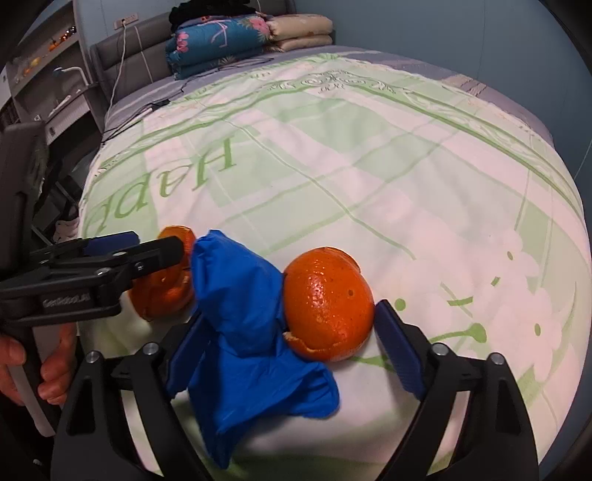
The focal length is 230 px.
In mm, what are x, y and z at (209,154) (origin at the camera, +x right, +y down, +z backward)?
(-106, -106, -252)

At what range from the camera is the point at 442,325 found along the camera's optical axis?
10.5 centimetres

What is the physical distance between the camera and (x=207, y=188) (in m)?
0.207

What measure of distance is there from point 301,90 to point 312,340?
45.0cm

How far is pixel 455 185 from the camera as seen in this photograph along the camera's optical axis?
0.181m

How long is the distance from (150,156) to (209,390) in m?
0.323

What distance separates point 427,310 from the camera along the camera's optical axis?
11.3 centimetres

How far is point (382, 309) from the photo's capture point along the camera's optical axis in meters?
0.103

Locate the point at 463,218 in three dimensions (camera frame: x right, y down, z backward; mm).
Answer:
(144, -19, -155)

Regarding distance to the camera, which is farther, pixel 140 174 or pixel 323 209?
pixel 140 174

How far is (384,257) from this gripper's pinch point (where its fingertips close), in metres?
0.064

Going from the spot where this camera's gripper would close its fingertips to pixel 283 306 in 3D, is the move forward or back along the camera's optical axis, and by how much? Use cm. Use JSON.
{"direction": "back", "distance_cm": 2.3}

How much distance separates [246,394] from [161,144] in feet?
1.202

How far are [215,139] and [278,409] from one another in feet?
1.023

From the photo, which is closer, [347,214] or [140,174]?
[347,214]

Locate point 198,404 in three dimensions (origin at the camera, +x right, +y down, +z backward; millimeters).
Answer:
(-50, 83, -86)

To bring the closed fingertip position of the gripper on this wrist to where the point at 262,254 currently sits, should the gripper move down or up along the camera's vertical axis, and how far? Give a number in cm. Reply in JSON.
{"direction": "up", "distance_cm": 2.8}

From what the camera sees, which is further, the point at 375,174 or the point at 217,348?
the point at 375,174

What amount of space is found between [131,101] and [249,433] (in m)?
1.614

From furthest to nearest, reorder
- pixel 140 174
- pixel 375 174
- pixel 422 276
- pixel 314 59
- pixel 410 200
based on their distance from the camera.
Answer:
pixel 314 59
pixel 140 174
pixel 375 174
pixel 410 200
pixel 422 276

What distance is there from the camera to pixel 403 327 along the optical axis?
0.085m

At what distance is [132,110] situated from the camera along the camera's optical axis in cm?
75.3

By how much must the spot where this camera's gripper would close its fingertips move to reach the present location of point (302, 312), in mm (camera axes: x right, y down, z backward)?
(2, -4, 30)

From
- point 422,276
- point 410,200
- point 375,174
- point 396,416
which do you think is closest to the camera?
point 396,416

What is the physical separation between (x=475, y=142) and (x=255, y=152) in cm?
30.2

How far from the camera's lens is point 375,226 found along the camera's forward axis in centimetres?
16.0

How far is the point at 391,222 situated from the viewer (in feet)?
0.528
